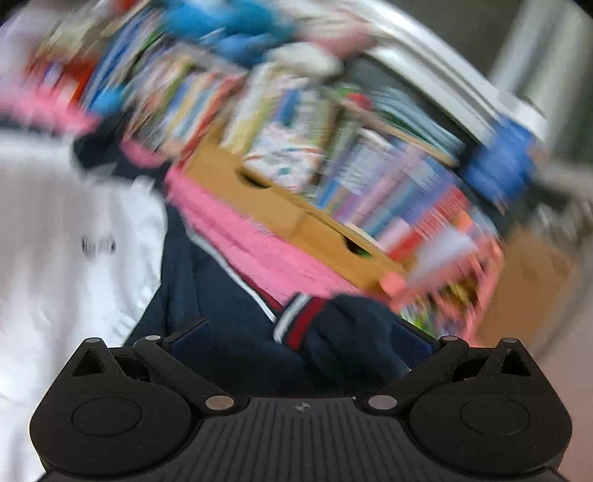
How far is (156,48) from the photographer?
418mm

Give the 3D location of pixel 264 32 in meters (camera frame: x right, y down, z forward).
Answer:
(-0.080, -0.459, 0.434)

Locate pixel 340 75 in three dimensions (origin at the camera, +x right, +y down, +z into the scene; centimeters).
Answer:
(8.6, -41.6, 54.4)

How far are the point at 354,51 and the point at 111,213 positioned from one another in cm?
58.9

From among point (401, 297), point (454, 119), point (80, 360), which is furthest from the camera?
point (454, 119)

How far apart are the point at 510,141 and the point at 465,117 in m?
0.20

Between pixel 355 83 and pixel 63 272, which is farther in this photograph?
pixel 355 83

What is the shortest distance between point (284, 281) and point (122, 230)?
218 mm

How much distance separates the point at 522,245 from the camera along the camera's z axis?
420mm

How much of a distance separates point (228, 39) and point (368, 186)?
0.44 m

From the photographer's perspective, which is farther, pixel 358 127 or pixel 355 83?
pixel 355 83

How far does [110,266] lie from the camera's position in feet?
0.61

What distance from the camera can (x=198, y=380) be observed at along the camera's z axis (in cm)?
6.3

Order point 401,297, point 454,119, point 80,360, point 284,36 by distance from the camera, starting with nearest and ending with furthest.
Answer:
point 80,360
point 401,297
point 284,36
point 454,119

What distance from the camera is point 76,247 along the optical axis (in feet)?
0.57

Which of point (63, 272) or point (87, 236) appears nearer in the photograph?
point (63, 272)

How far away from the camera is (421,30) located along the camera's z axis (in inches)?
18.84

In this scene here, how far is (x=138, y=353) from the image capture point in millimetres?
72

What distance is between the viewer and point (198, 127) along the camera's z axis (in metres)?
0.49

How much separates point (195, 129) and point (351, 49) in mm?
386

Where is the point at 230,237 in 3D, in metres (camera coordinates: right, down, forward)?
(-0.103, -0.025, 0.392)

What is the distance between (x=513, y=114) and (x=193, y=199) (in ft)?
2.27

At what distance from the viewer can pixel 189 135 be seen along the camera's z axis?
0.50 metres
